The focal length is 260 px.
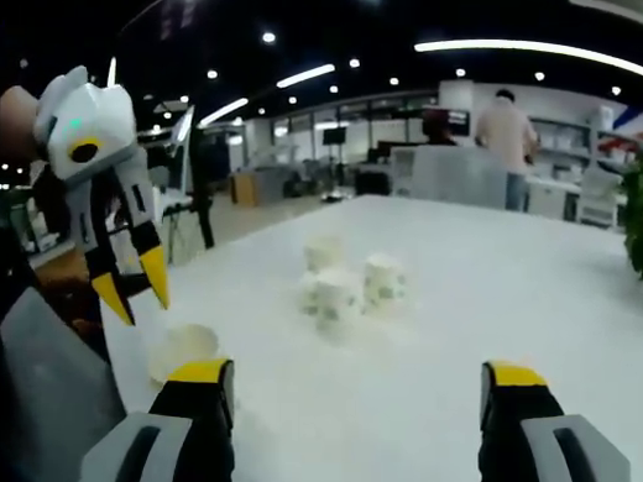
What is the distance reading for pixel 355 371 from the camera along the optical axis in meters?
0.26

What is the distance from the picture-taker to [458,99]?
3952 mm

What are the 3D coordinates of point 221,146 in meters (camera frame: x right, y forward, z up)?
(-2.318, 5.454, 2.148)

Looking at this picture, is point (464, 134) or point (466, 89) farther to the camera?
point (466, 89)

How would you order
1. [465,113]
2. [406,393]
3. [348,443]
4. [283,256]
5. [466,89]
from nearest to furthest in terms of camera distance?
[348,443], [406,393], [283,256], [465,113], [466,89]

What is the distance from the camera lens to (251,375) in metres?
0.27

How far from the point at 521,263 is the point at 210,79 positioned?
17.141ft

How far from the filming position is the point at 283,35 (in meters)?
2.83

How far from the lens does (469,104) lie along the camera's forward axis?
3.83 meters

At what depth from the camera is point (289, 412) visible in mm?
217

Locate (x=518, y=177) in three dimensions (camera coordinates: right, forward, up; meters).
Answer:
(1.628, 1.704, 0.559)

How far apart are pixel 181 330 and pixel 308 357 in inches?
6.00

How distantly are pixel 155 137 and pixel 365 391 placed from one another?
662.3 centimetres

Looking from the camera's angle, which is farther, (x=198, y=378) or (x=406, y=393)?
(x=406, y=393)

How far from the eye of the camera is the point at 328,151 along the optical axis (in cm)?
547.0

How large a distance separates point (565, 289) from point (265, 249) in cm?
69.0

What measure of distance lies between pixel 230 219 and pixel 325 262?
432.6cm

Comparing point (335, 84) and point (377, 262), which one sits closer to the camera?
point (377, 262)

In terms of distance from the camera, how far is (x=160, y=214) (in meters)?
0.19

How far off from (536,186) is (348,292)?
9.026 feet

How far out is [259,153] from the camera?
5371 mm

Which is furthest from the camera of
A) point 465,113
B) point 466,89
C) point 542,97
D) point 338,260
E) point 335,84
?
point 335,84

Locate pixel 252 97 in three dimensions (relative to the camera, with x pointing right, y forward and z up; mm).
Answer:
(-1539, 4881, 3050)
